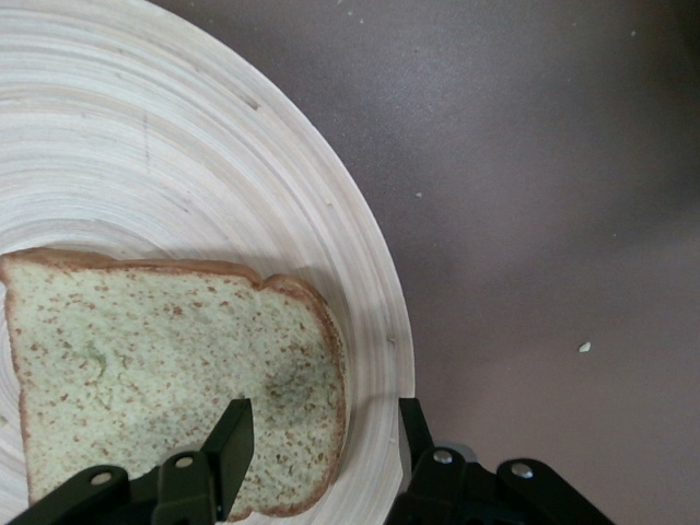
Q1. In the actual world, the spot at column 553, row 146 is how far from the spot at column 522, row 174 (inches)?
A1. 0.7 in.

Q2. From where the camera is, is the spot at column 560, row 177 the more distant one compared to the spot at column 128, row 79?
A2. Yes.

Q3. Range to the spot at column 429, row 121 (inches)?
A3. 7.3 in.

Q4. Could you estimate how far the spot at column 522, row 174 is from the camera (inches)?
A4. 7.4 in.

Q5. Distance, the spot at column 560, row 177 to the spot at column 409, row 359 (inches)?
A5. 4.2 in.

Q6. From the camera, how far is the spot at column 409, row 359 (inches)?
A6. 6.5 in.

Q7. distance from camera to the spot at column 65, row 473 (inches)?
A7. 7.0 in.

